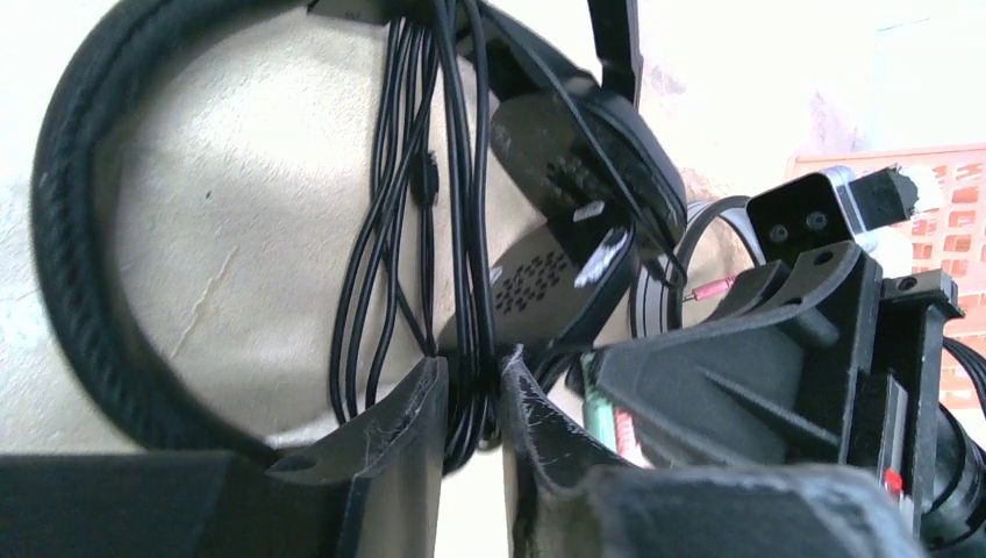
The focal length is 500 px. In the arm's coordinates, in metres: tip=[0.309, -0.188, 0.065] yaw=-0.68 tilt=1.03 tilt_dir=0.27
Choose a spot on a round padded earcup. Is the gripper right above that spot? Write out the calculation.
Round padded earcup: pixel (542, 150)
Spot straight below the gripper: (474, 368)
Offset right in the picture ~ 0.050 m
Offset up in the picture ~ 0.074 m
Picture right, in the arm's axes = (cos(yaw), sin(yaw)) = (cos(-0.68), sin(-0.68)) = (0.778, -0.629)
Picture up, in the arm's axes = (-sin(yaw), cos(yaw)) = (0.629, 0.778)
Move = offset right * picture right + offset up * picture up = 0.050 * (0.778, -0.629) + 0.074 * (0.629, 0.778) = (0.085, 0.026) m
Goal = tip + move = (0.309, -0.188) + (0.085, 0.026) = (0.394, -0.162) m
Distance to move = sqrt(0.085**2 + 0.026**2) = 0.089 m
Lined up (within 0.02 m)? 0.089 >= 0.02, so no
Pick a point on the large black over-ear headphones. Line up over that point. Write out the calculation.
Large black over-ear headphones: pixel (556, 107)
Spot straight below the gripper: (474, 368)
Offset right in the picture ~ 0.039 m
Offset up in the picture ~ 0.084 m
Picture right, in the arm's axes = (cos(yaw), sin(yaw)) = (cos(-0.68), sin(-0.68)) = (0.778, -0.629)
Picture up, in the arm's axes = (-sin(yaw), cos(yaw)) = (0.629, 0.778)
Move = offset right * picture right + offset up * picture up = 0.039 * (0.778, -0.629) + 0.084 * (0.629, 0.778) = (0.083, 0.041) m
Goal = tip + move = (0.309, -0.188) + (0.083, 0.041) = (0.392, -0.147) m
Distance to move = sqrt(0.083**2 + 0.041**2) = 0.093 m
Lined up already (within 0.02 m)? 0.093 >= 0.02, so no
